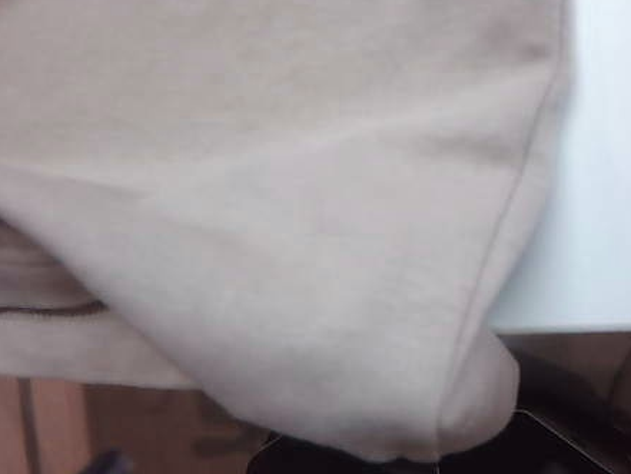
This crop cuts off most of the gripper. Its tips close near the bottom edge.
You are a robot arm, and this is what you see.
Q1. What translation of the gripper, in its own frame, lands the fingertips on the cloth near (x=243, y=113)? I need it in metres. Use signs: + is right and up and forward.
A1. [-0.029, 0.021, 0.086]

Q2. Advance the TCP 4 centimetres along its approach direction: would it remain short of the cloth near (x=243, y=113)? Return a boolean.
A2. true

